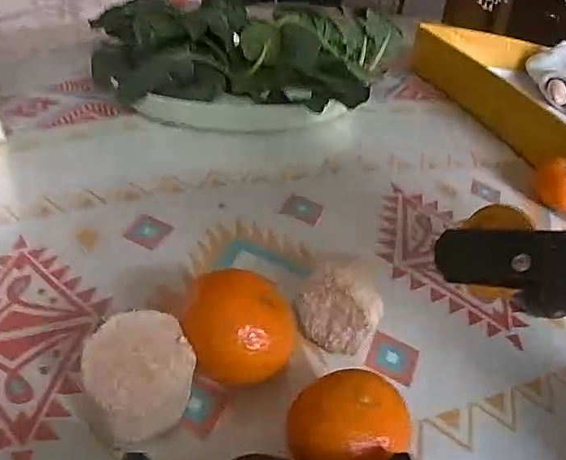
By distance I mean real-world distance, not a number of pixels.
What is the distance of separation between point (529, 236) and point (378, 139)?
0.178 meters

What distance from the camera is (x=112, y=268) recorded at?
19.0 cm

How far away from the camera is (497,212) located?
17.2cm

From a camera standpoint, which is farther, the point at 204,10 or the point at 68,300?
the point at 204,10

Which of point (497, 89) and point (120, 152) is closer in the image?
point (120, 152)

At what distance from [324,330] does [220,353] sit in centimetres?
4.3

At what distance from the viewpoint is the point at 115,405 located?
120 mm

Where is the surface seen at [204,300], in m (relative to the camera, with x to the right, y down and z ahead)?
(-0.022, 0.020, 0.139)

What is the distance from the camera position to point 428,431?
0.147m

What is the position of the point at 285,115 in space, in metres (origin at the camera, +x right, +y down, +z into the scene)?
(0.002, -0.065, 0.276)

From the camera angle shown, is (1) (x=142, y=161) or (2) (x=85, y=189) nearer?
(2) (x=85, y=189)

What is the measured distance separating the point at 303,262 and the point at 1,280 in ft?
0.408

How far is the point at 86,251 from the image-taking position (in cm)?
19.7

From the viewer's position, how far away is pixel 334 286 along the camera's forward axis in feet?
0.511

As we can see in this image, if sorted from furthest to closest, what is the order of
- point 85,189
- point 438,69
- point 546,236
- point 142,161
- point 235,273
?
point 438,69
point 142,161
point 85,189
point 235,273
point 546,236

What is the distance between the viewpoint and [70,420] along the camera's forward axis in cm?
13.6

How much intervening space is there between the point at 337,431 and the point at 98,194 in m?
0.166

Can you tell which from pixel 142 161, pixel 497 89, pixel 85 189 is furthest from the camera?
pixel 497 89

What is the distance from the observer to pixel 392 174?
27.0 cm

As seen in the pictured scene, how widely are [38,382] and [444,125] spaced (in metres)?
0.299

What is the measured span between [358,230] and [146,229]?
94 mm

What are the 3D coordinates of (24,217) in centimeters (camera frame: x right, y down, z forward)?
(-12.0, -1.0, 21.2)

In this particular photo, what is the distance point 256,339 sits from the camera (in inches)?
5.39
